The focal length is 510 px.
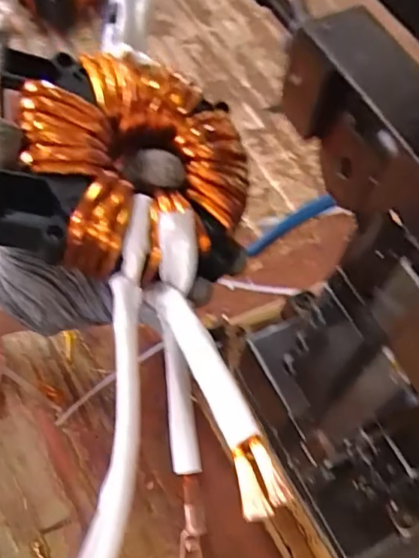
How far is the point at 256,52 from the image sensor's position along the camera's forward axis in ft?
2.162

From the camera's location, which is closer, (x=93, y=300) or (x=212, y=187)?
(x=212, y=187)

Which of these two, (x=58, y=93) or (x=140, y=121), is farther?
(x=140, y=121)

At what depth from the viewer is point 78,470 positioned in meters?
0.351

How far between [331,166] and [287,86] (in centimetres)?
3.8

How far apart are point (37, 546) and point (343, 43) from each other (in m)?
0.330

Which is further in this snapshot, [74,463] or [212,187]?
[74,463]

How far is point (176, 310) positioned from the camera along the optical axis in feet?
0.833

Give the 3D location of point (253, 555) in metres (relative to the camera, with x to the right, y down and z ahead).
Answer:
(0.033, 0.199, 0.331)

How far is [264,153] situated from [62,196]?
339 mm

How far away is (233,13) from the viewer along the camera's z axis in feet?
2.258

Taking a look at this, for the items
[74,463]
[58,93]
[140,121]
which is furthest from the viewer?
[74,463]

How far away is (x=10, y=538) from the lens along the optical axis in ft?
1.024

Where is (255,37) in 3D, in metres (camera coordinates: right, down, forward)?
(0.047, -0.252, 0.661)

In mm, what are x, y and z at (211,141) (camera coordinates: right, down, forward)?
(0, -66, 295)

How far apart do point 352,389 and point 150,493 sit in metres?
0.209

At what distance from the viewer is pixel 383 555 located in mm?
257

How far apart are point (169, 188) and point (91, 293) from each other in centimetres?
8.7

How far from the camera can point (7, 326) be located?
0.350m

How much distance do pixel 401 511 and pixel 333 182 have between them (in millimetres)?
178

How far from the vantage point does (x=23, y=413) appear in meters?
0.372

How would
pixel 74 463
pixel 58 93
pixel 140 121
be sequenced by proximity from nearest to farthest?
pixel 58 93, pixel 140 121, pixel 74 463

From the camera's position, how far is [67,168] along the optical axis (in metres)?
0.261
